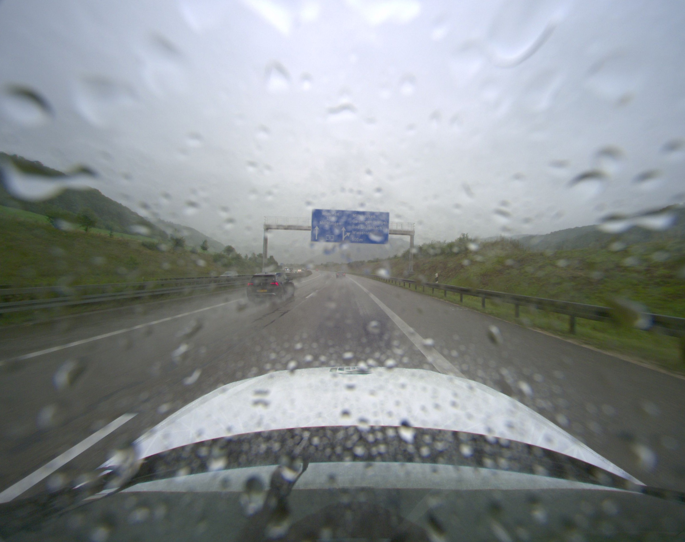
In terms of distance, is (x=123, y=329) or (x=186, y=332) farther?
(x=123, y=329)

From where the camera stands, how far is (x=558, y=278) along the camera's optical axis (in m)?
12.0

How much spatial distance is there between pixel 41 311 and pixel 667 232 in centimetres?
2384

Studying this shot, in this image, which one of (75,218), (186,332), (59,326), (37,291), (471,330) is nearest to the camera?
(186,332)

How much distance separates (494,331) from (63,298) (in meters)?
15.9

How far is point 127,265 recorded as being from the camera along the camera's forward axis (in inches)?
1661

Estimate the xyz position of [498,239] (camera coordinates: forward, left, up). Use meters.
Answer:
(27.07, -15.91, 3.07)

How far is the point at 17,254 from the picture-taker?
28957 millimetres

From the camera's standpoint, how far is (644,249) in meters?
10.1

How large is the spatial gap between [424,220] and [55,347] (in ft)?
115

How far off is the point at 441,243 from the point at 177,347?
137 feet

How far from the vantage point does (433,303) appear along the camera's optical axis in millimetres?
11233

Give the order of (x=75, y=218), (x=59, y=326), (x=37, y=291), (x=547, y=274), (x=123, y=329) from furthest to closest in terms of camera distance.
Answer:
(x=75, y=218), (x=547, y=274), (x=59, y=326), (x=37, y=291), (x=123, y=329)

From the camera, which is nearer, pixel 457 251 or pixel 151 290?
pixel 151 290

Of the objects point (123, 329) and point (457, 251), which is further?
point (457, 251)

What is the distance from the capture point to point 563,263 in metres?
13.2

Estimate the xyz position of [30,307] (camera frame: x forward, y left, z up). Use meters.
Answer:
(8.60, 10.63, -1.27)

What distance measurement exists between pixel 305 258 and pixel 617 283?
31143 mm

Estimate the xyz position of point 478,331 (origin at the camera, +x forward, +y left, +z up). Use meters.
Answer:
(6.25, -3.20, -1.50)

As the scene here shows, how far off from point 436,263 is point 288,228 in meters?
20.8

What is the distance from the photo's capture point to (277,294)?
11720 mm

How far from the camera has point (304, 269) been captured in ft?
118

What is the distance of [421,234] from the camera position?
3512cm
